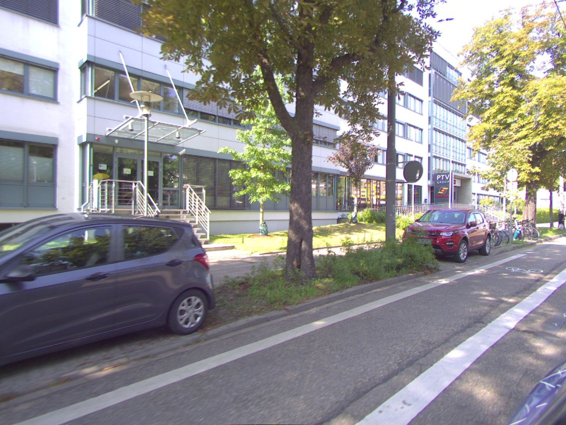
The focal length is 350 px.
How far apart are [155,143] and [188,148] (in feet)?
5.58

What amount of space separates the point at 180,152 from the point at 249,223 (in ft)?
18.4

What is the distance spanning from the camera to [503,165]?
1819 cm

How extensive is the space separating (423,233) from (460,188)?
38.7 metres

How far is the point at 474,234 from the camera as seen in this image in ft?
38.5

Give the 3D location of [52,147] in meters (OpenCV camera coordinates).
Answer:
(-9.59, -2.61, 14.22)

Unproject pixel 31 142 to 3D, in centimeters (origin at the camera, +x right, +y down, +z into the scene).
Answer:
(-1002, -268, 1357)

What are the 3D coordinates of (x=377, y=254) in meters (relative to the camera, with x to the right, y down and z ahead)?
(2.05, 0.86, 7.69)

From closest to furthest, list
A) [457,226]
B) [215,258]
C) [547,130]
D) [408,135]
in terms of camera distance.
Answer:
[215,258], [457,226], [547,130], [408,135]

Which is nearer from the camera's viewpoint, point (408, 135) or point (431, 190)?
point (408, 135)

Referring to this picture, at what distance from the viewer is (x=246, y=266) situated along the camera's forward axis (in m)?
9.22

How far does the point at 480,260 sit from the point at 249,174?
31.1ft

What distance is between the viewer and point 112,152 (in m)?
14.2

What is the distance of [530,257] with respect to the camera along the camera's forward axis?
11.9 metres

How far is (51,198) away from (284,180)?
40.3 feet

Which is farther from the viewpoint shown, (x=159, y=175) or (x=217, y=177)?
(x=217, y=177)

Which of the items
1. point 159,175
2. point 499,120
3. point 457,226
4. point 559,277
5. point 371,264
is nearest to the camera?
point 371,264

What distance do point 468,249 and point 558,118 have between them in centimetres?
1248

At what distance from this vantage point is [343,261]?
8572mm

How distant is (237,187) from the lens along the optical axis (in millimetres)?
19399

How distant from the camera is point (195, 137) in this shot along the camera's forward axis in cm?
1693

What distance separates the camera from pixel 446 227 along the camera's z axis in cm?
1105

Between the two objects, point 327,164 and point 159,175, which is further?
point 327,164
